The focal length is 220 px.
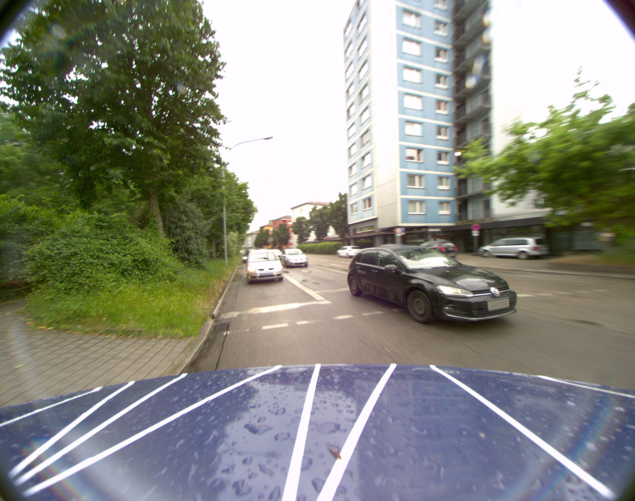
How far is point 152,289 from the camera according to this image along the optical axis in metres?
5.59

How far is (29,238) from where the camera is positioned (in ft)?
20.0

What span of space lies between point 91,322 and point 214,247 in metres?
15.4

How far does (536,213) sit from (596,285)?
586 inches

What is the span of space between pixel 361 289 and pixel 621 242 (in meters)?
13.1

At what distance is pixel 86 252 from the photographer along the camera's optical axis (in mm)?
5029

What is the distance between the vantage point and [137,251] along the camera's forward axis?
567 cm

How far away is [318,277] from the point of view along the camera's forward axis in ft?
38.3

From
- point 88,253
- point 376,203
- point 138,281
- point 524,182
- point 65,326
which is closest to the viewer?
point 65,326

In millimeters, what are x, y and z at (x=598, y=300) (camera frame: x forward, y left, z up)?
(5595, -7025, -1194)

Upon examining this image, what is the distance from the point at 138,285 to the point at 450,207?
2793 cm

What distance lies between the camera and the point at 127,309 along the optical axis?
4504 mm

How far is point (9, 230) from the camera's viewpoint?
577cm

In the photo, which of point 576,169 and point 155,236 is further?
point 576,169

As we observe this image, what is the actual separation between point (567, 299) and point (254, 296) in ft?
29.6

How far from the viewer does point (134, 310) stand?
453 cm

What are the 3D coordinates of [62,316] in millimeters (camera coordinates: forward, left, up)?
(3905, 4485, -1112)

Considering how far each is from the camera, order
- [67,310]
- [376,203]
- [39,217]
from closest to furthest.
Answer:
[67,310] → [39,217] → [376,203]

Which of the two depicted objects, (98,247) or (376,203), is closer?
(98,247)

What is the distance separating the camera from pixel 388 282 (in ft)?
16.0

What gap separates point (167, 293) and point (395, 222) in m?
21.5

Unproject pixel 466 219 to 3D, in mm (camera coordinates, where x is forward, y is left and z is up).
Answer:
(25747, -17016, 3869)

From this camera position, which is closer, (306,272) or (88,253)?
(88,253)
